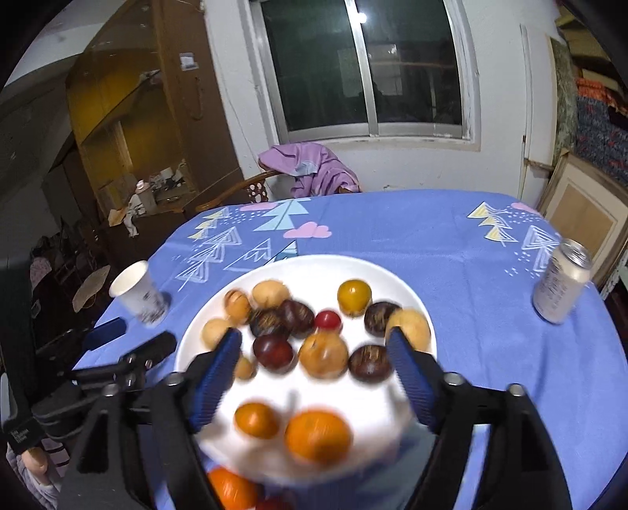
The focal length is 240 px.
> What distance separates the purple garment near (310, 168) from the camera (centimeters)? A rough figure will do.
96 cm
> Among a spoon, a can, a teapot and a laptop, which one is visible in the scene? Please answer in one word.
Can
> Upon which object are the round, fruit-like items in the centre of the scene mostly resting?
A white plate
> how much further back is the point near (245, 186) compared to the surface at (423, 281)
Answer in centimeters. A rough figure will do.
77 cm
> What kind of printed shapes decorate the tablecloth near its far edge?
Triangular tree-like shapes and clouds
